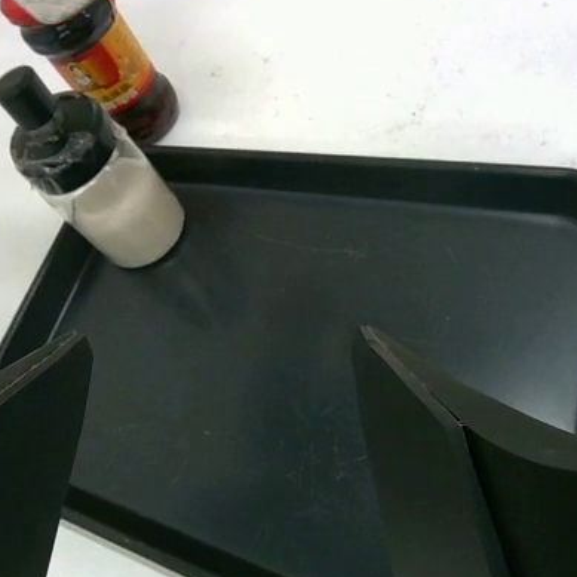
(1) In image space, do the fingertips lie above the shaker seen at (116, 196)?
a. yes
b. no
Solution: b.
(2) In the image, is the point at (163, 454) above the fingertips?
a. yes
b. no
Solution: b.
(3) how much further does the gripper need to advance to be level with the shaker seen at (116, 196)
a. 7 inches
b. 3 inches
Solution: a.
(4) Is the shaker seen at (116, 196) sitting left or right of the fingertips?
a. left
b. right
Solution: a.
